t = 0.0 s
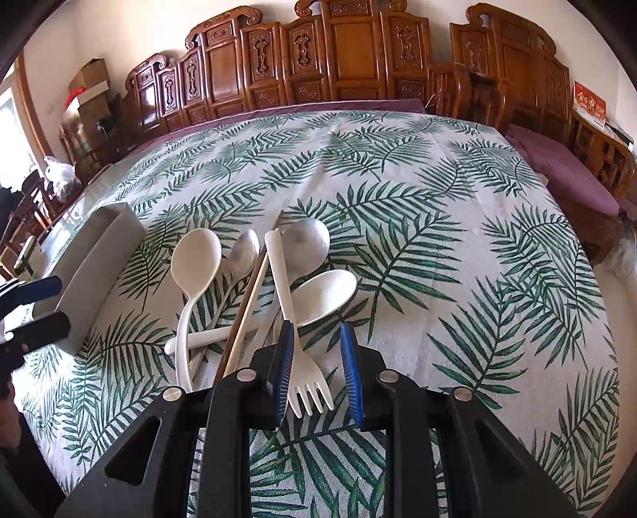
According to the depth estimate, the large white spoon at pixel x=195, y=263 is 198 mm from the camera.
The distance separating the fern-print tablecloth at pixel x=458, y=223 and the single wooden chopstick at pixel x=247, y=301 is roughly 200 mm.
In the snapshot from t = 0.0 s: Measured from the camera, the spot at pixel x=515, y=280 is 157 mm away.
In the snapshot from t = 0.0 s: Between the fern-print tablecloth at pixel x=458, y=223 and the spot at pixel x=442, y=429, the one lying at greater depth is the fern-print tablecloth at pixel x=458, y=223.
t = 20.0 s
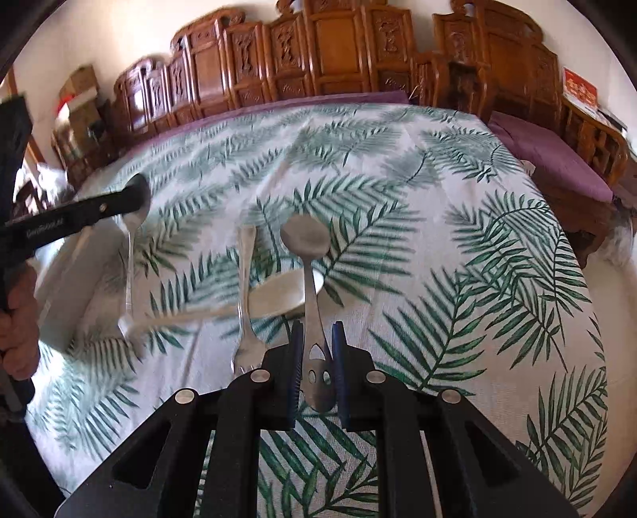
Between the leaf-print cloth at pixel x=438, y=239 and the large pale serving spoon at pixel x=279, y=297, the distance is 136 mm.
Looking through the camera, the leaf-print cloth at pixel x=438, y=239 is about 186 mm away.
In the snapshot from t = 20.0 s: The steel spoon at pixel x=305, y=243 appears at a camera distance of 163 mm.
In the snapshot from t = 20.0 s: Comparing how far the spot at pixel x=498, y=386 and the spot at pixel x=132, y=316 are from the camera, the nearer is the spot at pixel x=498, y=386.
